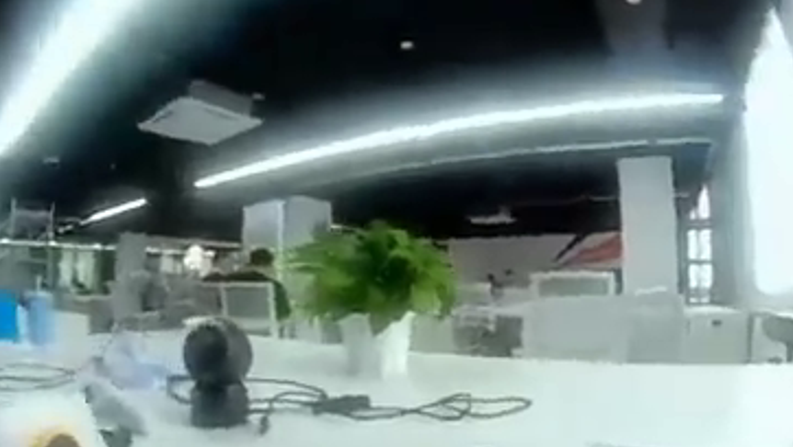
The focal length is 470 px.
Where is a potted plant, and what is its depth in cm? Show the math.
Location: (377, 274)
Edge pixels: (336, 321), (433, 243)
Size in the image = sqrt((433 - 336)^2 + (321 - 243)^2) = 124 px
Actual size: about 24.5 cm
Depth = focal length * actual size / size in the image = 470 * 24.5 / 124 = 92.9 cm
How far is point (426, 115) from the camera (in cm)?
401.2
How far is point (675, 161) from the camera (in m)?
4.294
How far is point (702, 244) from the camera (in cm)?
417.0
